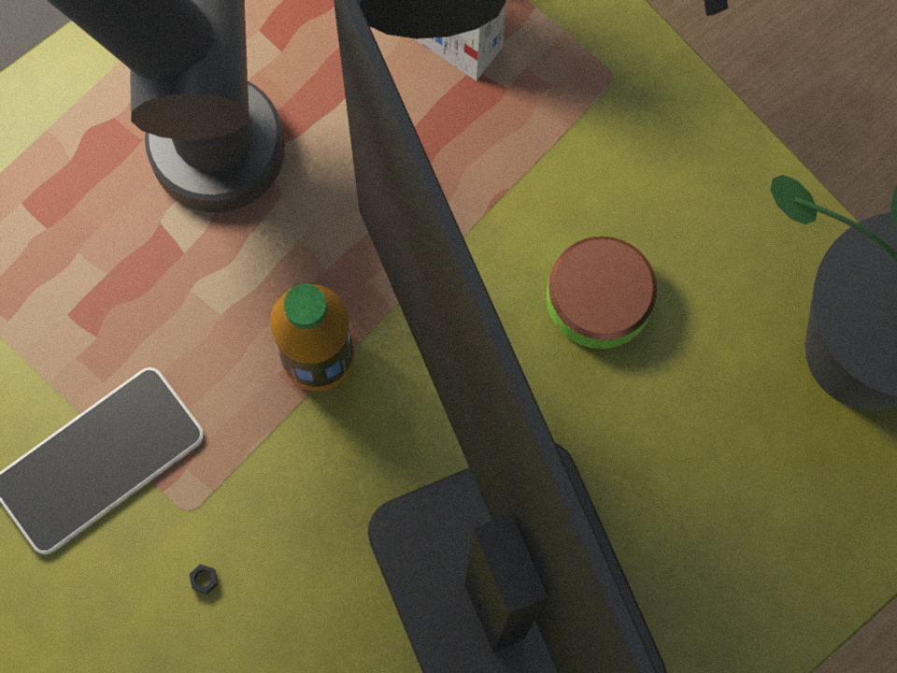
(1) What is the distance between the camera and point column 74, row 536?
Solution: The depth is 4.2 ft.
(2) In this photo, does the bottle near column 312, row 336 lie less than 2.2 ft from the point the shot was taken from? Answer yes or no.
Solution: no
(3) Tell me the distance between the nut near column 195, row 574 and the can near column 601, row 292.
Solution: About 1.2 ft.
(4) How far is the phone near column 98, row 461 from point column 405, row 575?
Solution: 0.8 ft
